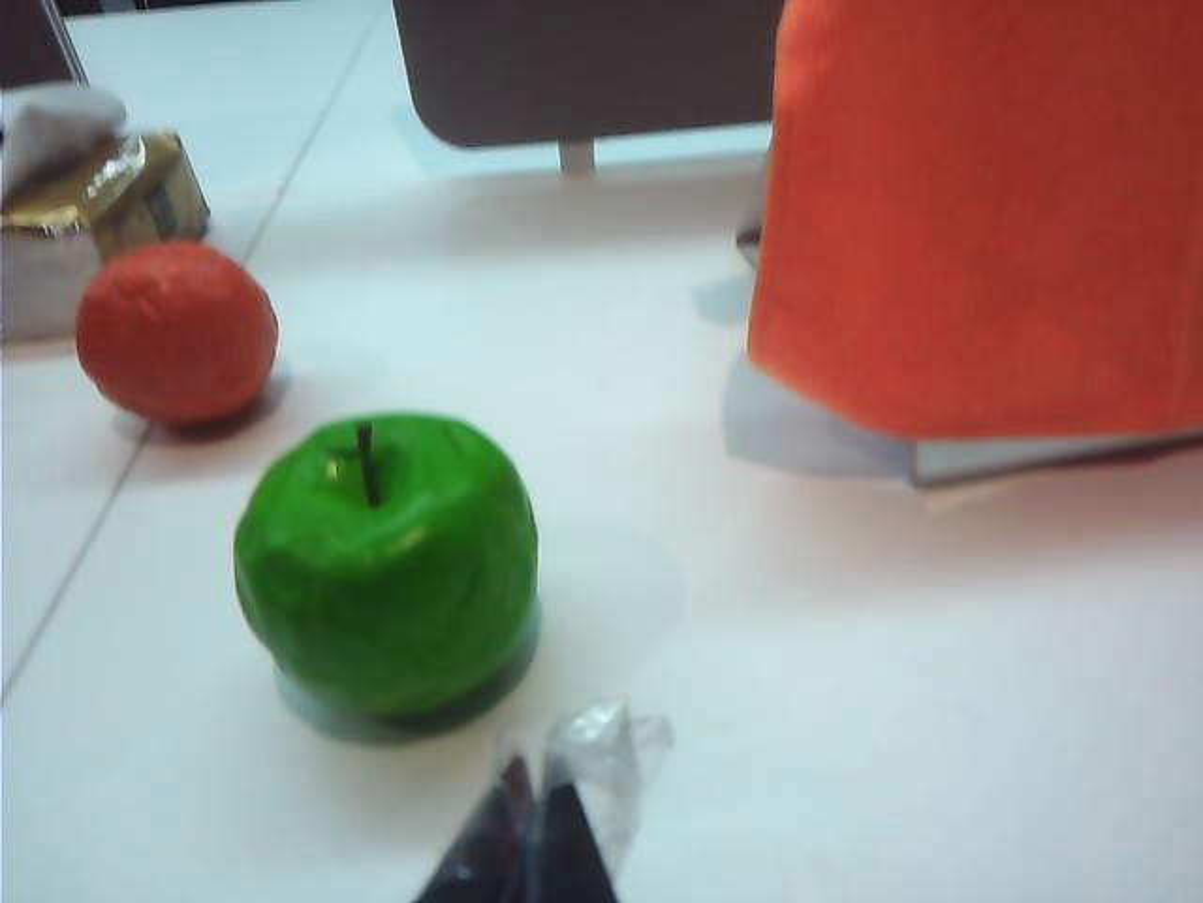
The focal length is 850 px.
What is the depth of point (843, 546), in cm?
29.0
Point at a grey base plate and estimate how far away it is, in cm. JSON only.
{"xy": [1055, 458], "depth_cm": 31.2}
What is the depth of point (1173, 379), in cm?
30.1
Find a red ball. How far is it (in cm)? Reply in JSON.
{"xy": [179, 332], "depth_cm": 32.8}
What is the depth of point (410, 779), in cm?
23.2
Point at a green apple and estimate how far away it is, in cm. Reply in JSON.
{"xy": [386, 561], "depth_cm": 20.6}
